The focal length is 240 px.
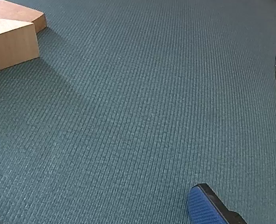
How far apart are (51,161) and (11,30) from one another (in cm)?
8.5

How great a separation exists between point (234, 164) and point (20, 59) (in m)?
0.153

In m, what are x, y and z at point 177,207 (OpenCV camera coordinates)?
(0.021, 0.046, 0.114)

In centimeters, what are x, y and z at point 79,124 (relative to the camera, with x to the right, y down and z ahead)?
(-3.2, 0.7, 13.1)

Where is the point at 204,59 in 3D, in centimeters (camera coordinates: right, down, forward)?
(5.4, -4.2, 19.0)

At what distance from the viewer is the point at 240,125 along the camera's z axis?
6.05 inches

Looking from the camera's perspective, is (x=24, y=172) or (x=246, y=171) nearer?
(x=24, y=172)

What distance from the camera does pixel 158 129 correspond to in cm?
13.9

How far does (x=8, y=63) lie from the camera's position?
0.146m

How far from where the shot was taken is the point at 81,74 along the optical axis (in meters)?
0.155

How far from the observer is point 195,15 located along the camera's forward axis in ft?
0.772

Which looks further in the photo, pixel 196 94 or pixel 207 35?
pixel 207 35

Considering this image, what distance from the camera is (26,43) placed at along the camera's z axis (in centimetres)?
14.4

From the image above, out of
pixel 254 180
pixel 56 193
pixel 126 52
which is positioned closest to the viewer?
pixel 56 193

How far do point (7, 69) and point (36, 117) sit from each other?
0.157ft

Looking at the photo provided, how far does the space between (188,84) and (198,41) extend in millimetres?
60

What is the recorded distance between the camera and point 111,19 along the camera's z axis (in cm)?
20.2

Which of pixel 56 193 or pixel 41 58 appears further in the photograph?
pixel 41 58

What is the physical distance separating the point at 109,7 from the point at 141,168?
0.523 feet

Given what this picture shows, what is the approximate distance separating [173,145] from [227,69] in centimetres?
9.2

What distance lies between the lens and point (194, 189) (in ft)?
0.359

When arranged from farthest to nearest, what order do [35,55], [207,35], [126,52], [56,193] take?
[207,35], [126,52], [35,55], [56,193]

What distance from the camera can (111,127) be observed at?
13.4 centimetres
